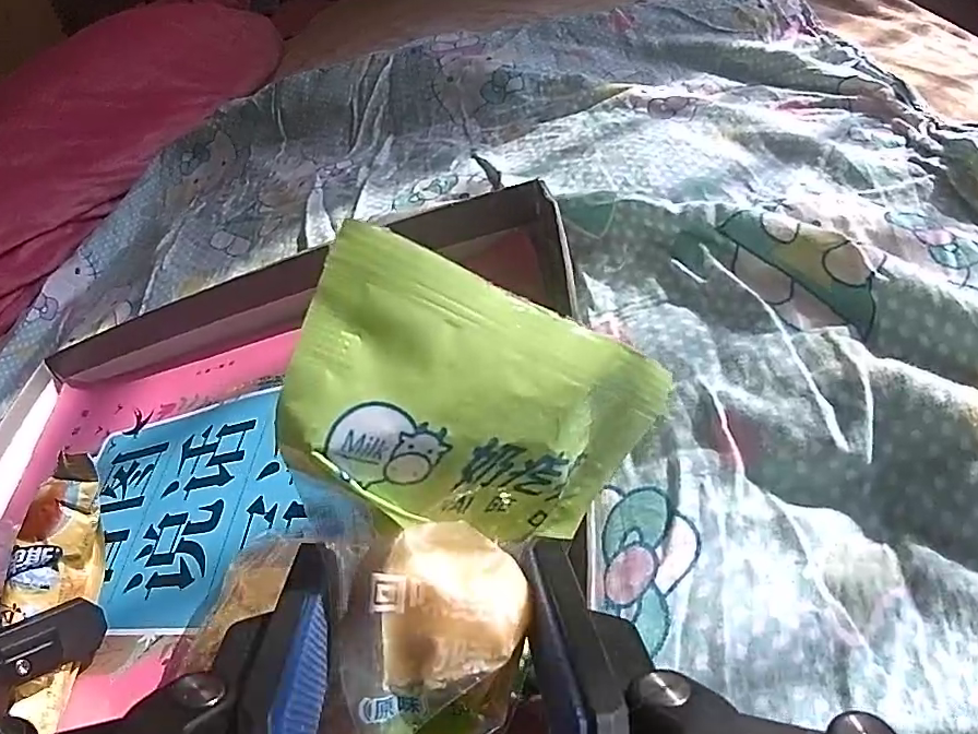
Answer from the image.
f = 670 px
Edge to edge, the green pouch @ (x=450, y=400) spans 5.7 cm.
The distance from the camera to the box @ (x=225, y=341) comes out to 32.8 cm.
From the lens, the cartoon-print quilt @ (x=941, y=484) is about 13.8 cm away.
